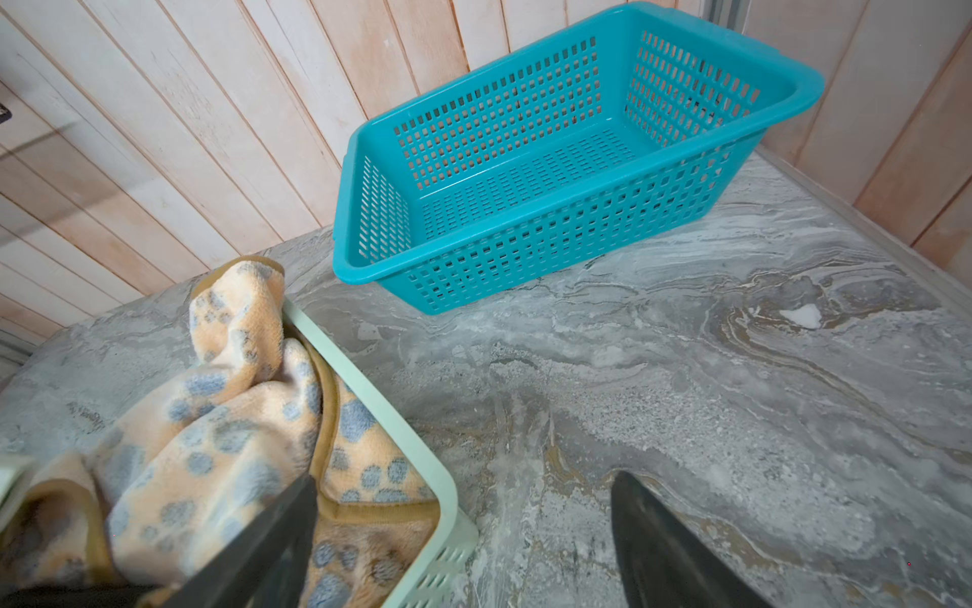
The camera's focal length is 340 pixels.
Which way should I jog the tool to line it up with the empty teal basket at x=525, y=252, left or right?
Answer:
right
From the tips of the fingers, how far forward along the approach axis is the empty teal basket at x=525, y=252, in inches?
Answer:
8.0
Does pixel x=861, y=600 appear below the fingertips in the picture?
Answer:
yes
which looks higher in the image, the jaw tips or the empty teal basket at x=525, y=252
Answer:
the empty teal basket at x=525, y=252
